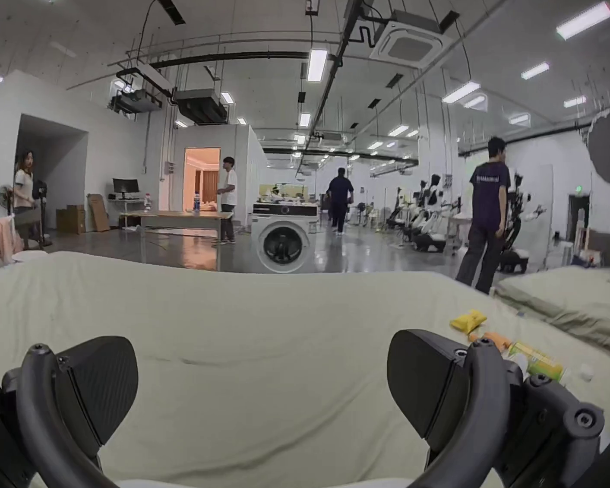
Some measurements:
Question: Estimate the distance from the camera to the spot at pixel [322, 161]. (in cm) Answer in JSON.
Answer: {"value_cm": 788}

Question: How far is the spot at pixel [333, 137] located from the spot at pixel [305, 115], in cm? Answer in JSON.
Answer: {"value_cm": 126}

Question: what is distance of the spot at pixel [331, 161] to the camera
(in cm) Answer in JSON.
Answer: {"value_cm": 791}

